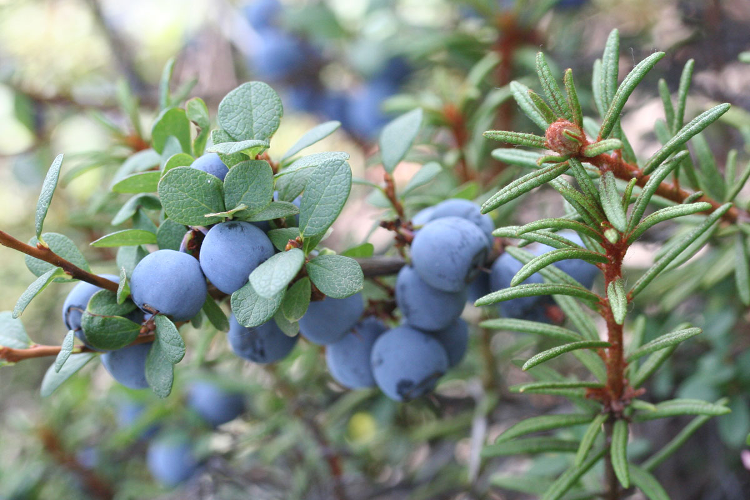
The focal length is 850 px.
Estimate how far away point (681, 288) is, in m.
0.127
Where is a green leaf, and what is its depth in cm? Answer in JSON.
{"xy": [535, 292], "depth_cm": 8.1}
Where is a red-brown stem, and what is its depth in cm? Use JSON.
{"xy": [642, 179], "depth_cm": 8.7}
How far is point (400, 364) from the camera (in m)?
0.100
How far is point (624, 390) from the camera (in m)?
0.096
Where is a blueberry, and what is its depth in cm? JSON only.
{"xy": [449, 252], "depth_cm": 9.3}
